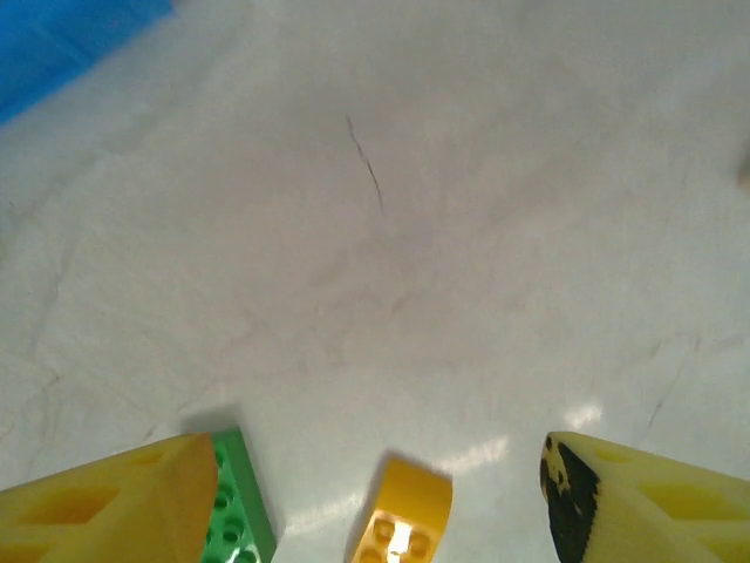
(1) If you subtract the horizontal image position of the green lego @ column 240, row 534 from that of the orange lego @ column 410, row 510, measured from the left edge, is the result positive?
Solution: yes
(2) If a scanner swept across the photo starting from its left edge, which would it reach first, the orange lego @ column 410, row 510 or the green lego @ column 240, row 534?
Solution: the green lego
